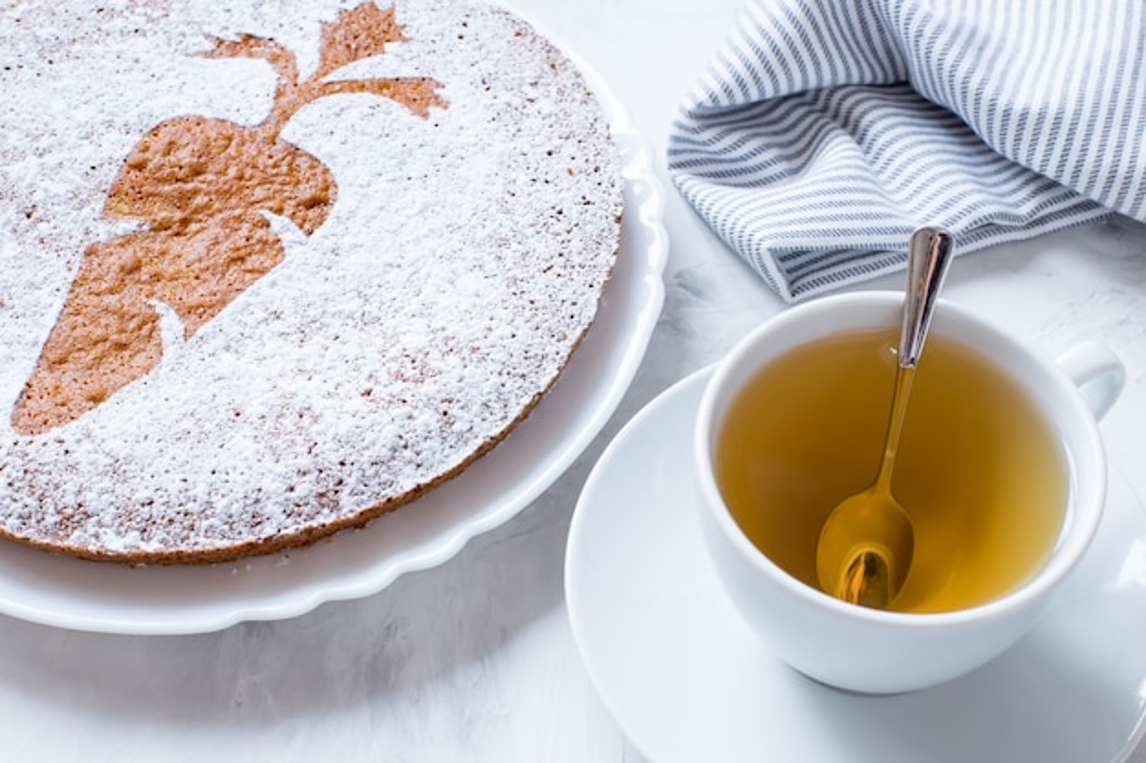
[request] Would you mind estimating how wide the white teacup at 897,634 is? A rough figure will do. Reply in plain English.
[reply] Probably around 9 cm.
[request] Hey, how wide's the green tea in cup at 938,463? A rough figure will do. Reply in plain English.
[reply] Approximately 9 cm.
